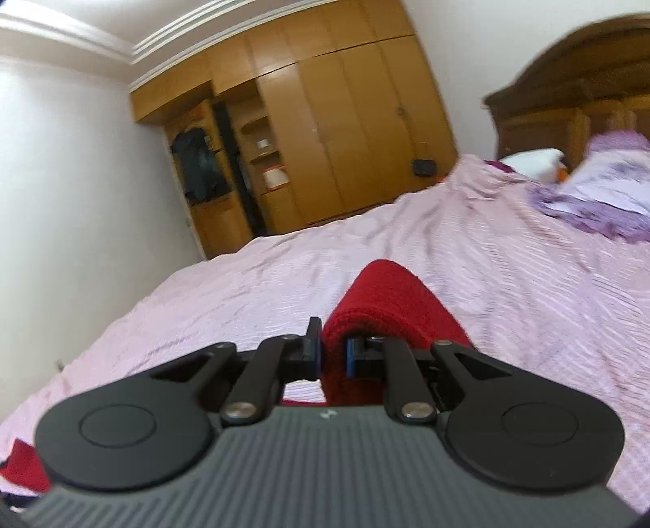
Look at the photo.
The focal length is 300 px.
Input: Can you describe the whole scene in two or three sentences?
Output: A black and grey gripper reaches over a bed with a rumpled pale pink cover, with a red piece of fabric at its jaws. Pillows lie near a carved wooden headboard on the right. Behind the bed, tall brown wooden cupboards reach up towards the ceiling, and one section is open.
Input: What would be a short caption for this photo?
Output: Gripper with red cloth over a bed
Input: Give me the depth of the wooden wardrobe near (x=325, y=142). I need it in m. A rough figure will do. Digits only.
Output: 2.6
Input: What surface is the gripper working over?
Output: It is working over a bed with a pale pink cover.
